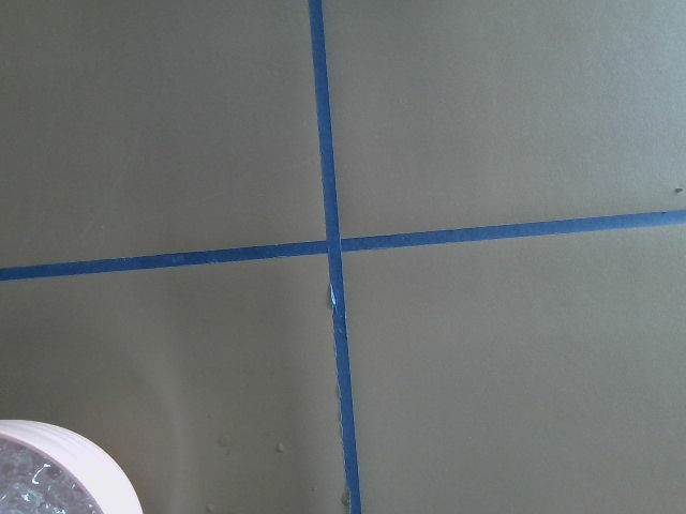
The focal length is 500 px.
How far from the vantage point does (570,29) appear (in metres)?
0.376

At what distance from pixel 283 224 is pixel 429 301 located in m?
0.126

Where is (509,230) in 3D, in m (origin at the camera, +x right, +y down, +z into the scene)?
(0.126, -0.019, 0.377)

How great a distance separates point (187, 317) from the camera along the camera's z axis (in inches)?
15.07

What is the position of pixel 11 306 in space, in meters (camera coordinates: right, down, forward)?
(-0.261, 0.040, 0.387)

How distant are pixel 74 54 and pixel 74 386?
0.852ft

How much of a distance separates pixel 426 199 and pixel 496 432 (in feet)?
0.606

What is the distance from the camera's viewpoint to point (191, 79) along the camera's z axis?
0.384 meters

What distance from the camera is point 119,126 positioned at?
385 millimetres

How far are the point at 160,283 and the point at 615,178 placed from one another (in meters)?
0.357

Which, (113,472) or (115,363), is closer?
(113,472)

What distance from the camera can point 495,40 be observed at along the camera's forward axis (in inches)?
14.88

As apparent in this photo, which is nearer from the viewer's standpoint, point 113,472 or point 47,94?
point 113,472

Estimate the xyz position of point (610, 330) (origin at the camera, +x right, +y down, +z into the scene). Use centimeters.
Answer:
(20.1, 5.7, 37.4)

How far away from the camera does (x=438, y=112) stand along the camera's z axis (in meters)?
0.379

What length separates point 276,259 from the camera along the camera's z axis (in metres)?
0.381

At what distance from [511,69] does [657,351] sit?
24.1cm

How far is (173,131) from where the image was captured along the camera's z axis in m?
0.384

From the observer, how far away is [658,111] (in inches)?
14.73

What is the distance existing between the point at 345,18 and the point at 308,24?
2.9 cm
